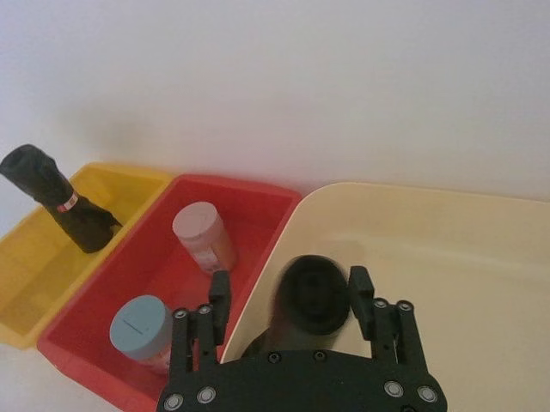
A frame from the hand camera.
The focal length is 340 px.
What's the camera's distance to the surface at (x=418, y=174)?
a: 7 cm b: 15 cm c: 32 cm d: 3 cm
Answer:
c
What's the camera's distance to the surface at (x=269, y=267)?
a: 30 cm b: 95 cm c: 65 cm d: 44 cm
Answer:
a
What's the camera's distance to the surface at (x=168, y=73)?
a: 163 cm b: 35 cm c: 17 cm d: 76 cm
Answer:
b
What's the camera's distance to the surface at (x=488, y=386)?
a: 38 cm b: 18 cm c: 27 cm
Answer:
c
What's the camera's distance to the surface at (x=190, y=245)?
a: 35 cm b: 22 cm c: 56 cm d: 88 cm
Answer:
a
